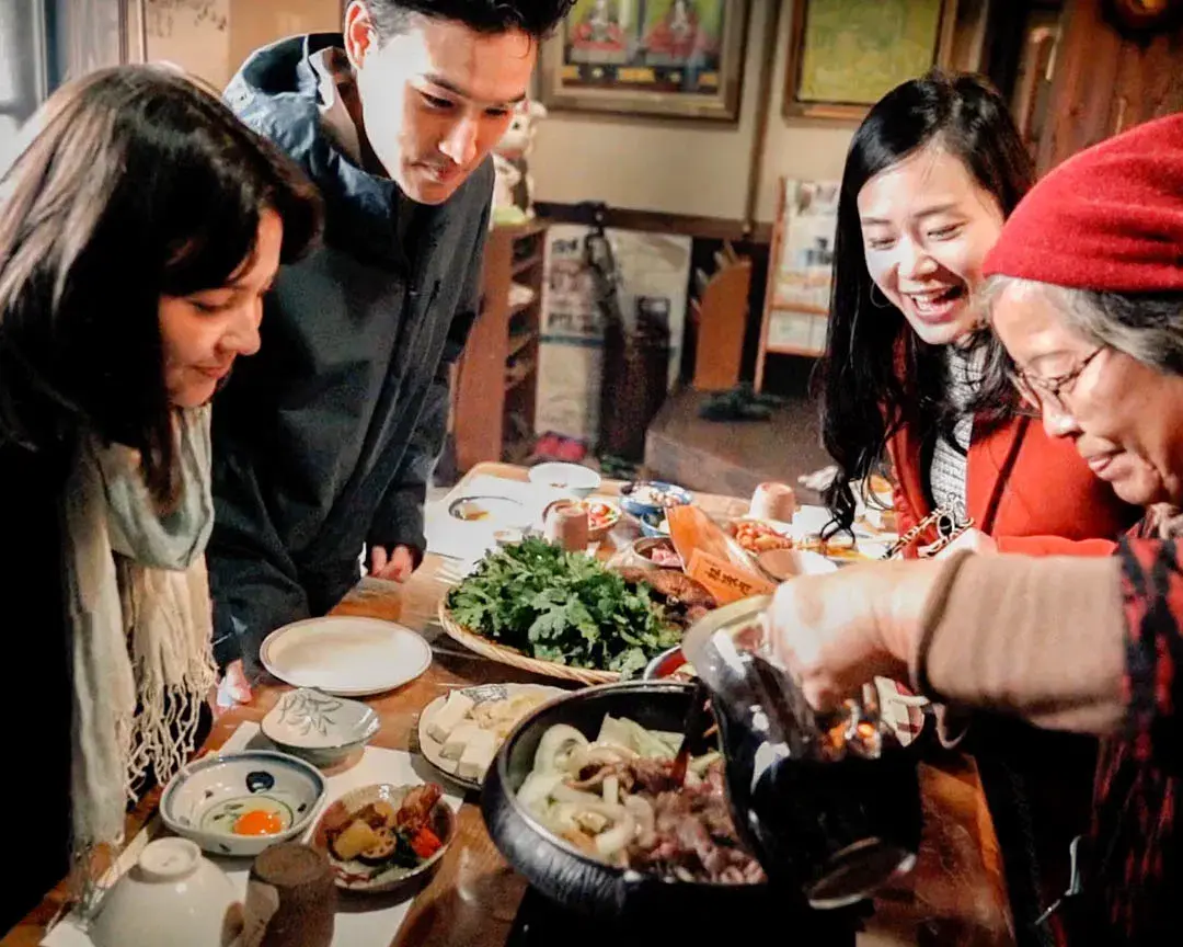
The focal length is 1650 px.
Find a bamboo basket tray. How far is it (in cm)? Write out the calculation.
Position in the image: (517, 655)
Endpoints: (439, 618), (615, 682)
Apparent size = sqrt((615 - 439)^2 + (682 - 618)^2) = 187 px
Actual size ≈ 22.5 cm
Distance = focal length * actual size / apparent size = 1650 * 22.5 / 187 = 198.5 cm
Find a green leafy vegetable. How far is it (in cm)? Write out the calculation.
Position in the image: (563, 609)
Endpoints: (457, 586), (677, 640)
Apparent size = sqrt((677 - 457)^2 + (640 - 586)^2) = 227 px
Actual size ≈ 28.2 cm
Distance = focal length * actual size / apparent size = 1650 * 28.2 / 227 = 205.0 cm
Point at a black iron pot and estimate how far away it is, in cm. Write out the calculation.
Position in the image: (567, 860)
Endpoints: (540, 709), (653, 917)
Apparent size = sqrt((653 - 540)^2 + (917 - 709)^2) = 237 px
Actual size ≈ 21.0 cm
Distance = focal length * actual size / apparent size = 1650 * 21.0 / 237 = 146.2 cm
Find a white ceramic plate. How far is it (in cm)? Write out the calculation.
Position in the image: (345, 654)
Endpoints: (260, 652), (431, 657)
Apparent size = sqrt((431 - 260)^2 + (657 - 652)^2) = 171 px
Actual size ≈ 21.1 cm
Distance = focal length * actual size / apparent size = 1650 * 21.1 / 171 = 203.6 cm
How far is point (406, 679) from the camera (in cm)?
196.3
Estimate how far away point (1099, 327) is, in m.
1.454
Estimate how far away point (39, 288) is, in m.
1.516
